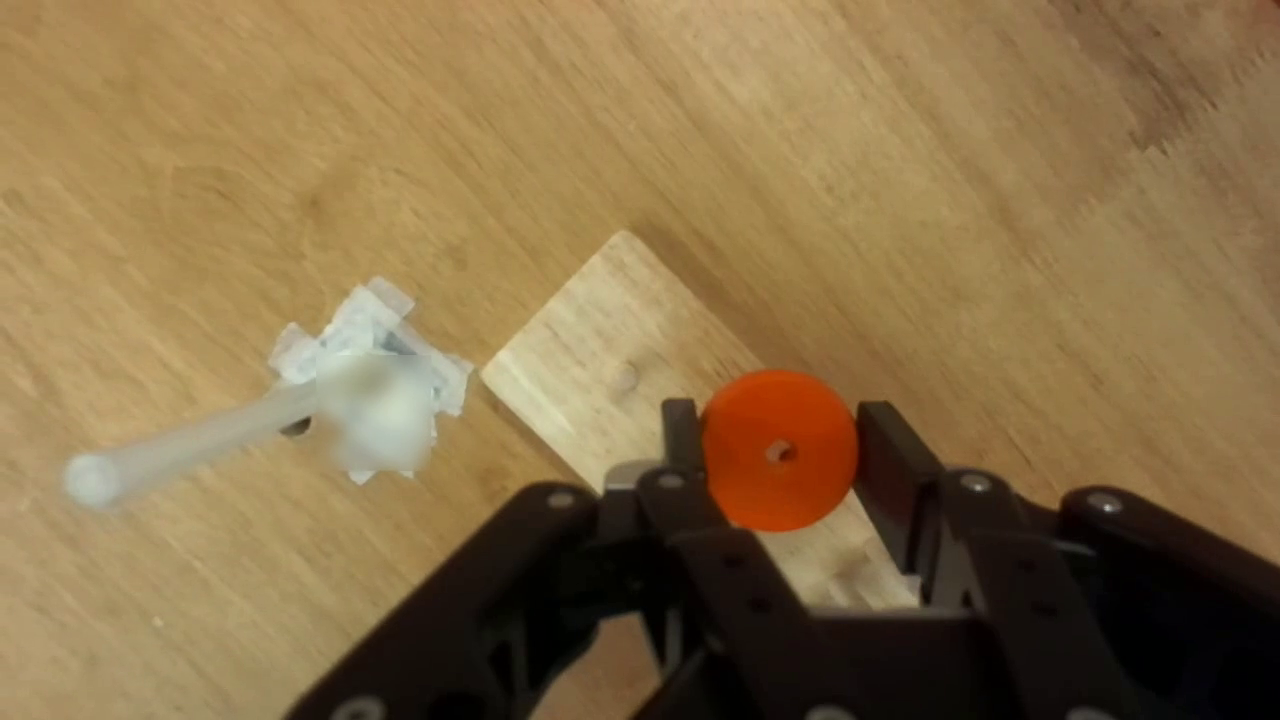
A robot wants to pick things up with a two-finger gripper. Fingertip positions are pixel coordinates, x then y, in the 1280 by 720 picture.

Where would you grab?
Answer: [[158, 368], [302, 476]]

